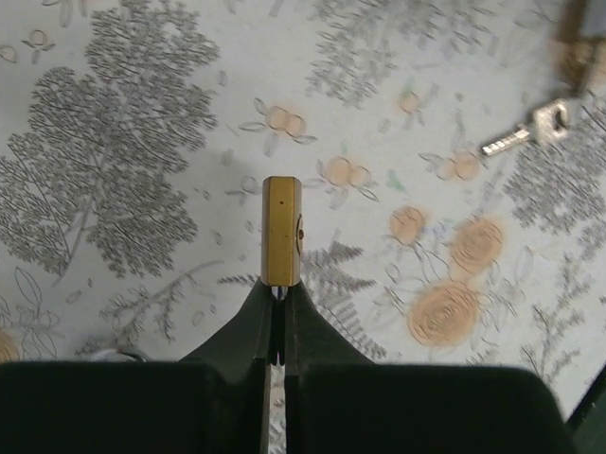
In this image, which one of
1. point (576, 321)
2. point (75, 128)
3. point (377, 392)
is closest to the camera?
point (377, 392)

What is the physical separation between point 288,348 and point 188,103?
4.85 inches

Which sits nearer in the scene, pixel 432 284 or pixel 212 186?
pixel 212 186

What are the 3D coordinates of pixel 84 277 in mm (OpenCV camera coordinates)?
(-103, 24, 186)

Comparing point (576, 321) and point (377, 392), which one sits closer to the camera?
point (377, 392)

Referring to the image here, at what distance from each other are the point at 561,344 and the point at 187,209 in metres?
0.222

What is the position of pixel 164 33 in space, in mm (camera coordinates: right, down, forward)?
(-55, -77, 160)

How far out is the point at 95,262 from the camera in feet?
0.606

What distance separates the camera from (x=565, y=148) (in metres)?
0.199

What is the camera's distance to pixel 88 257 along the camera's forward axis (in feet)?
0.603

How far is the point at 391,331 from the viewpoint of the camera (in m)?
0.219

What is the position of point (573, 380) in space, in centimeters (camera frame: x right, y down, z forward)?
(16.2, 9.2, 24.8)

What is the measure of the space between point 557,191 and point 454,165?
0.057m

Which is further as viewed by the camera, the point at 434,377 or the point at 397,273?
the point at 397,273

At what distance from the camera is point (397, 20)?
17.1 cm

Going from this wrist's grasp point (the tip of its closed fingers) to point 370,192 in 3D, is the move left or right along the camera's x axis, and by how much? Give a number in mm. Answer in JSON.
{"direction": "right", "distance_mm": 40}

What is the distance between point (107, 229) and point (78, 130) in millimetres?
45

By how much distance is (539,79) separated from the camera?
187 millimetres

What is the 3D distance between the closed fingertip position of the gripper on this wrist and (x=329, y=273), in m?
0.058

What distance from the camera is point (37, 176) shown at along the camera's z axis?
0.556 ft

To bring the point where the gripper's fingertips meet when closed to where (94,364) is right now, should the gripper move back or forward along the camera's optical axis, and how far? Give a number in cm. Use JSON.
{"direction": "back", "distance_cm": 11.6}

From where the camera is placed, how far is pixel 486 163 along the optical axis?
0.643 feet

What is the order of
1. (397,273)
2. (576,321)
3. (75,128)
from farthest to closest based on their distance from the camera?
(576,321) > (397,273) > (75,128)

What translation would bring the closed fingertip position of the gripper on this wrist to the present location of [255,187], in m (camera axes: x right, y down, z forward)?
(-0.014, -0.038, 0.036)

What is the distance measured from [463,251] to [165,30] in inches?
6.72

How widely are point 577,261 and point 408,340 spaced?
99mm

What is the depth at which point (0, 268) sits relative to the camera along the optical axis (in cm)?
17.9
